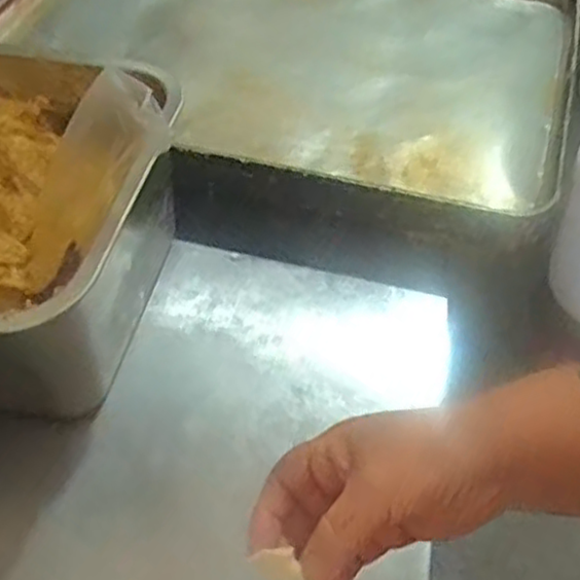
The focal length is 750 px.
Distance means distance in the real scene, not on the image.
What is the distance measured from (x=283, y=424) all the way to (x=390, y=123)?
1.013ft

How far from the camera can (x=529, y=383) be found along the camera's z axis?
0.357m

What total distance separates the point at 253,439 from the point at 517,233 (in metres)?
0.268

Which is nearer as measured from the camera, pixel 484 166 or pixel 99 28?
pixel 484 166

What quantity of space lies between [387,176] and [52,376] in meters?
0.320

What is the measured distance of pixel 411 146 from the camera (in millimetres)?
679

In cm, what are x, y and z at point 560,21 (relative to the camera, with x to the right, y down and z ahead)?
(29.8, -29.5, 81.4)

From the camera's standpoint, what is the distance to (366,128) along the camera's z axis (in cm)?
69.8

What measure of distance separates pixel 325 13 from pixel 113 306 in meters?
0.456

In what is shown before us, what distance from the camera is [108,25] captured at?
0.839m

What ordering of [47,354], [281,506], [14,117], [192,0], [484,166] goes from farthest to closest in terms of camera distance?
[192,0] > [484,166] > [14,117] > [47,354] > [281,506]

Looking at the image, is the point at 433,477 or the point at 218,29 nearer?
the point at 433,477

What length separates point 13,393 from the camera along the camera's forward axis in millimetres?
557

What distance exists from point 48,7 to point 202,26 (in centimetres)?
16.8

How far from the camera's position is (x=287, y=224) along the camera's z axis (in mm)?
674

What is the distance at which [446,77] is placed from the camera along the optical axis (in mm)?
755

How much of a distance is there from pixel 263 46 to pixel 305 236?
25.1 centimetres

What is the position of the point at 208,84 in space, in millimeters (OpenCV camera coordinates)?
(-83, -207, 755)

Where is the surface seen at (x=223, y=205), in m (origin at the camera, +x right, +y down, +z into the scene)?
(-0.060, -0.077, 0.677)

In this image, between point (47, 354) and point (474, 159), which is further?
point (474, 159)

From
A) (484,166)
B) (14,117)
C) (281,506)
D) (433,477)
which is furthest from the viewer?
(484,166)

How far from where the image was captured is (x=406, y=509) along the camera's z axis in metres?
0.336

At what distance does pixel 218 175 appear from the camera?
25.68 inches
